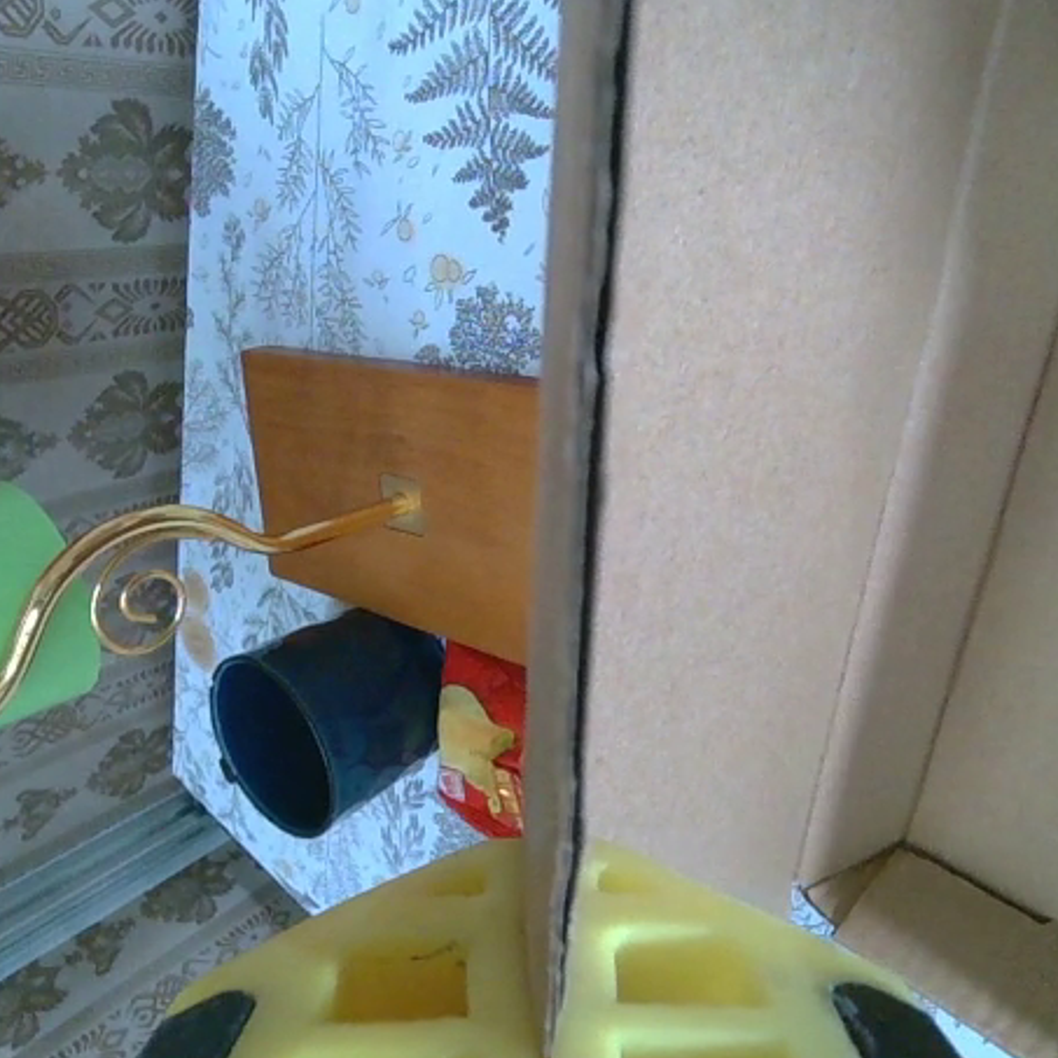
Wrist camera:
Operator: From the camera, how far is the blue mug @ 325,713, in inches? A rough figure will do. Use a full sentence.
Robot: The camera is separated from the blue mug @ 325,713 by 15 inches.
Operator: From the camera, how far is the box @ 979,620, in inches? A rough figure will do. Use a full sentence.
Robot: The camera is separated from the box @ 979,620 by 10 inches.
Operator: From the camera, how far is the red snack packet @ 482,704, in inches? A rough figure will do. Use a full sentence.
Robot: The camera is separated from the red snack packet @ 482,704 by 16 inches.
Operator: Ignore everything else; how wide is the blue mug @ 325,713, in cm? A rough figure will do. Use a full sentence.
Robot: In reality, the blue mug @ 325,713 is 8 centimetres wide.
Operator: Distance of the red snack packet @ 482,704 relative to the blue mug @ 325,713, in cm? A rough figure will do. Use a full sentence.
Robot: As the crow flies, the blue mug @ 325,713 to the red snack packet @ 482,704 is 7 centimetres.
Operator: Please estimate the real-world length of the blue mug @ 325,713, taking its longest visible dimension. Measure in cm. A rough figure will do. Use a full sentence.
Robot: The estimated length of the blue mug @ 325,713 is 11 centimetres.
